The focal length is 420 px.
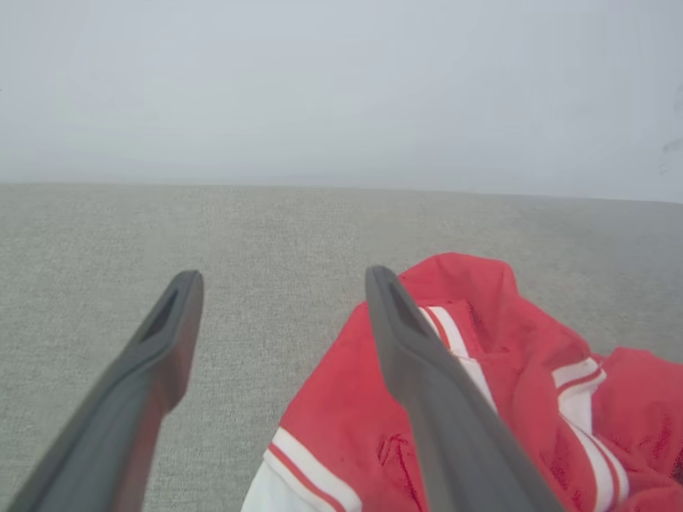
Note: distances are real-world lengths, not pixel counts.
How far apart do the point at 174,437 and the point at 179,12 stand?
0.496 metres

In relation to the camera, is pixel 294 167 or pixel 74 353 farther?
pixel 294 167

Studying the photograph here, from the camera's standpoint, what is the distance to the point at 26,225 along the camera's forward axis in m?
0.347

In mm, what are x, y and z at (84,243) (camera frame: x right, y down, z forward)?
(-221, -11, 335)

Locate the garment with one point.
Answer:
[526, 432]

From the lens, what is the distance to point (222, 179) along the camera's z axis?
0.635m

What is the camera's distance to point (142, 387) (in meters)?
0.068

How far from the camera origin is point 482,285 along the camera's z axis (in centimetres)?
26.7

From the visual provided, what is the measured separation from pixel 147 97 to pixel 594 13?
2.071ft

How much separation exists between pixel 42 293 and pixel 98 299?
0.140 feet

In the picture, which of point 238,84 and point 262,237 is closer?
point 262,237

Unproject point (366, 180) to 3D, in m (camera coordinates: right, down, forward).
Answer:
(0.040, -0.124, 0.683)

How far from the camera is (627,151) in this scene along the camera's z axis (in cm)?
74.3

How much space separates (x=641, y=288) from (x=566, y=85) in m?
0.391

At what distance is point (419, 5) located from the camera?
53.8 centimetres

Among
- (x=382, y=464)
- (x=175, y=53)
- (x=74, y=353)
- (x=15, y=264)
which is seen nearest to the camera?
(x=382, y=464)

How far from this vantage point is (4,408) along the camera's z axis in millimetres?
215

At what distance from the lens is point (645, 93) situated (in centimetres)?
68.0
